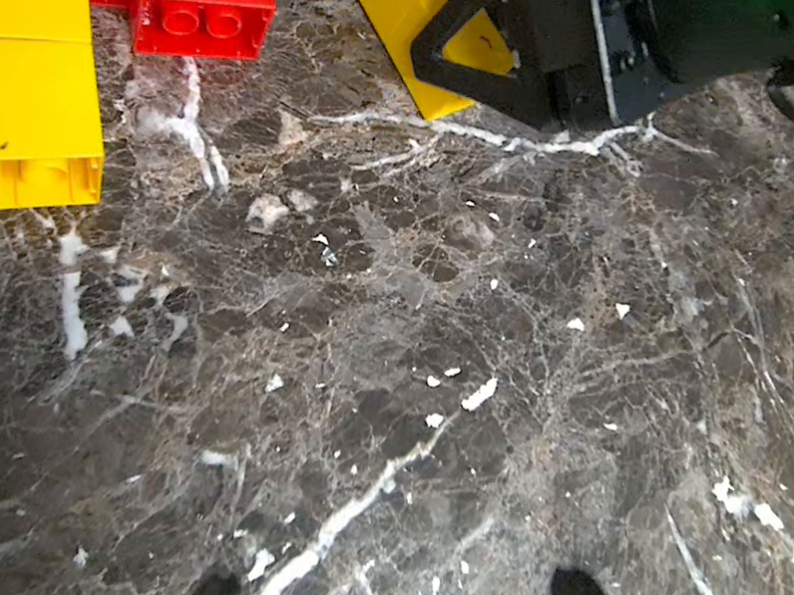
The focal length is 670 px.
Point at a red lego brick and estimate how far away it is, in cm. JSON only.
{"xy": [205, 3], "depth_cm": 23.6}
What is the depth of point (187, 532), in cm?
19.8
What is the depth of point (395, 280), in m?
0.259
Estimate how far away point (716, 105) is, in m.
0.389
